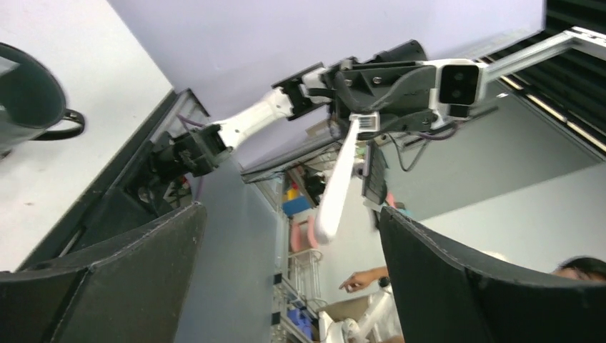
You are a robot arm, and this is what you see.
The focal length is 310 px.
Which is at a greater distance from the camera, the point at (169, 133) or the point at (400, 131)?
The point at (169, 133).
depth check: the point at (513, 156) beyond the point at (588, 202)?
Yes.
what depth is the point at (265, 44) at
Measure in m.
0.765 metres.
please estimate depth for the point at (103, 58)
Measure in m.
0.578 metres.
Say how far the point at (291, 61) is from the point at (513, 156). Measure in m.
2.812 metres.
